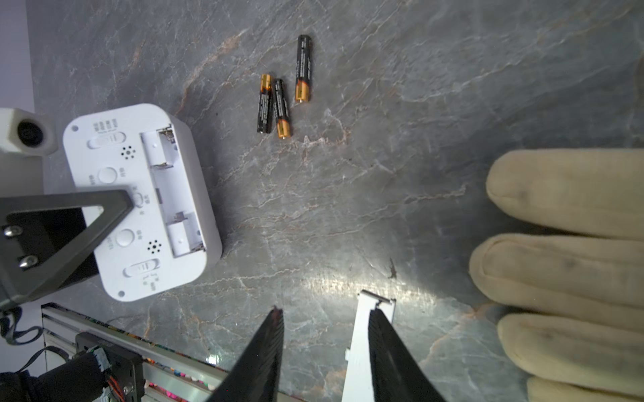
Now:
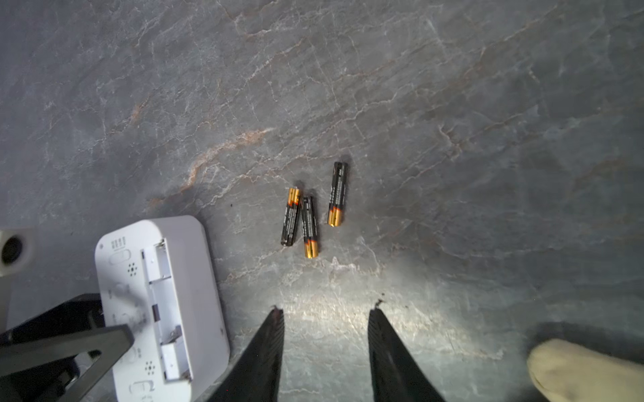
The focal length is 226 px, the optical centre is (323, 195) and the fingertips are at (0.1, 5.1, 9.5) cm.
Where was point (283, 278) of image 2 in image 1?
[263, 169]
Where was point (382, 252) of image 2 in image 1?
[347, 118]
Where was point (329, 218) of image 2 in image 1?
[296, 93]
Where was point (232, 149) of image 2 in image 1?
[214, 61]
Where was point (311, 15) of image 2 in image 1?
out of view
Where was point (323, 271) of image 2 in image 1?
[296, 153]
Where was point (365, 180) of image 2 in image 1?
[328, 52]
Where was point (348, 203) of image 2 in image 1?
[314, 79]
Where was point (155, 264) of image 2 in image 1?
[159, 149]
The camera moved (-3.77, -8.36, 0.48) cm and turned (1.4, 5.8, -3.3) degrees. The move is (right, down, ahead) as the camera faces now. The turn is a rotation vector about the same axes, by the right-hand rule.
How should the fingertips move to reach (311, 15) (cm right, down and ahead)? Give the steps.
Match in image 1: out of view, so can't triangulate
Depth ≈ 17.8 cm
Right of the camera ≈ -1.0 cm
Down from the camera ≈ -13.2 cm
Offset = (right, down, depth) − fingertips = (-1.0, -13.2, 17.8) − (0.1, 5.1, 9.5) = (-1.1, -18.3, 8.3) cm
Would the fingertips close on that exact spot? no
